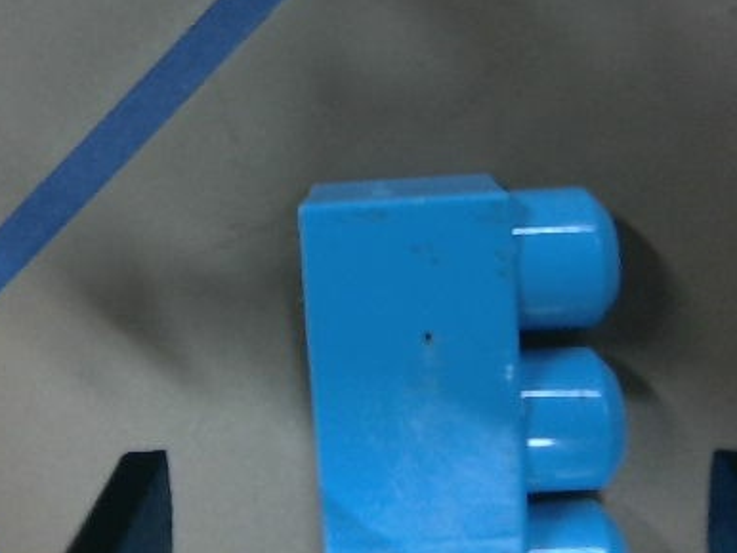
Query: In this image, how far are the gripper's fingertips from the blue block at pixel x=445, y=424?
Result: Around 0.009 m
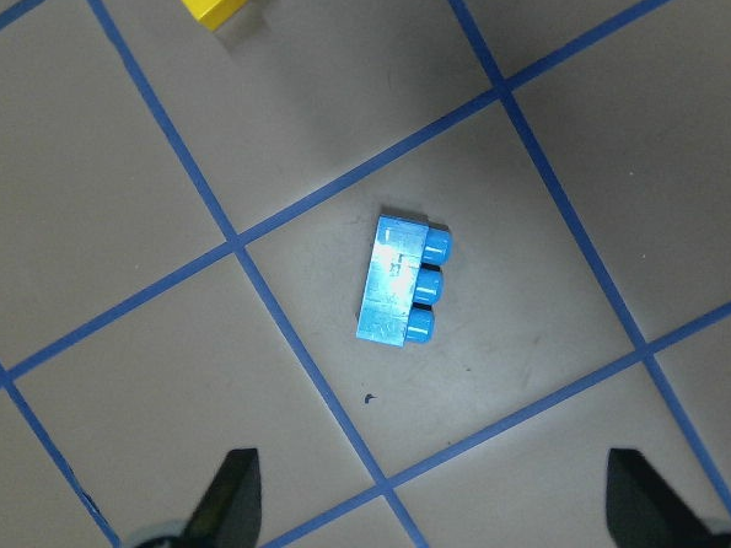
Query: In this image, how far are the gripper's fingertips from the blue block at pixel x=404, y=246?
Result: Around 0.268 m
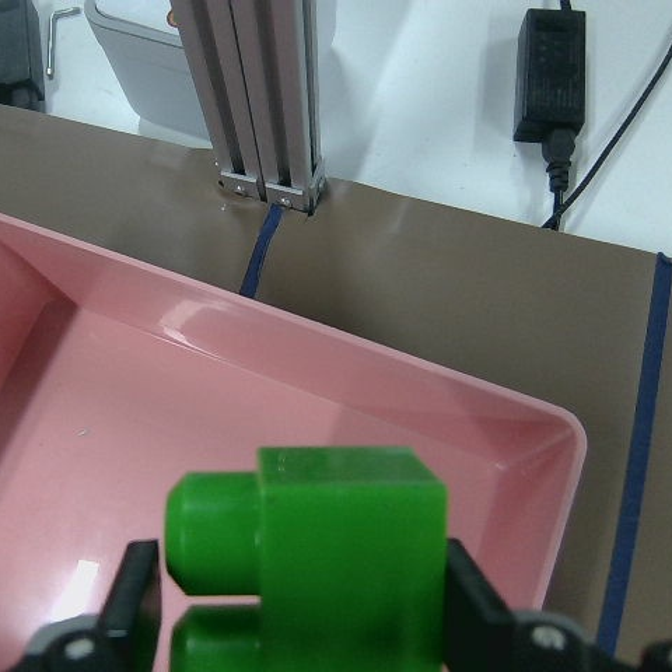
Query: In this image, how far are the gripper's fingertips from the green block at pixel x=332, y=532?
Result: Around 0.031 m
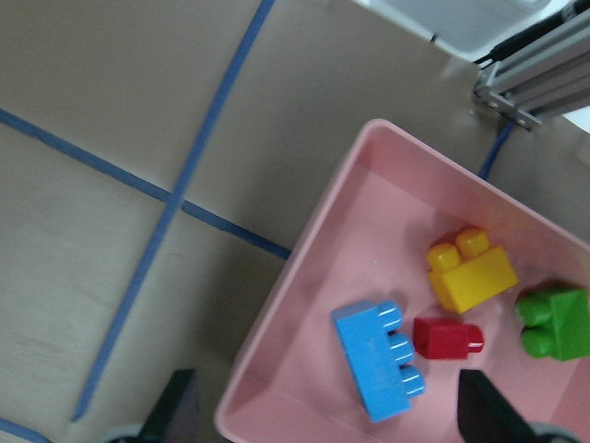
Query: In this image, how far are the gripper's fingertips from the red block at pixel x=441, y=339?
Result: Around 0.241 m
